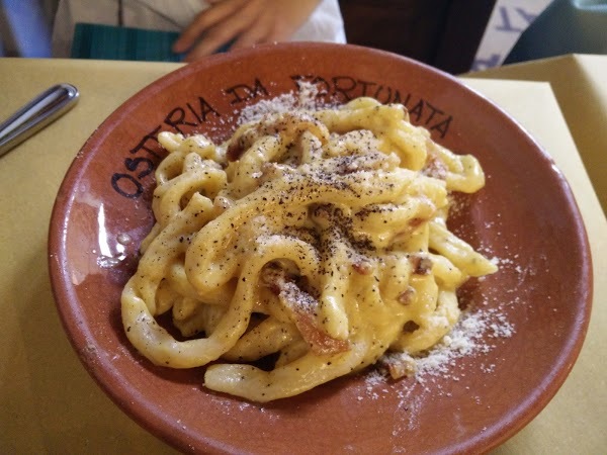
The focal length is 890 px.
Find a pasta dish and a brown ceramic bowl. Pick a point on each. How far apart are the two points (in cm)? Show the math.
Pasta dish: pixel (300, 250), depth ~ 37.0 cm
Brown ceramic bowl: pixel (345, 403), depth ~ 35.9 cm
Gap across the image ~ 6.4 cm
Depth gap = 37.0 - 35.9 = 1.1 cm
Total distance = sqrt(gap across the image**2 + depth gap**2) = sqrt(6.4**2 + 1.1**2) = 6.5 cm
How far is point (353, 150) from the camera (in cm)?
39.7
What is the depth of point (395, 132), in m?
0.408
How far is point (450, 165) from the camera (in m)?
0.430
